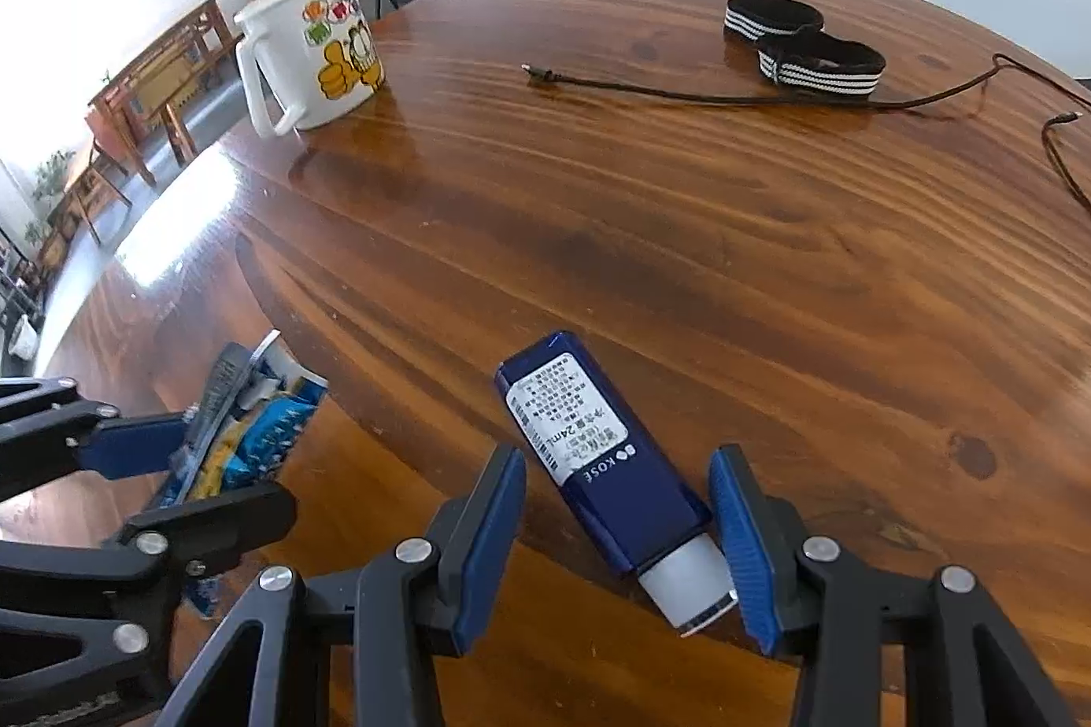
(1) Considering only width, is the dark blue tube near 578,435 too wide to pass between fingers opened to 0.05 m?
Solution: no
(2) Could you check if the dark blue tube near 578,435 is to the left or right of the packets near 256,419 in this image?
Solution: right
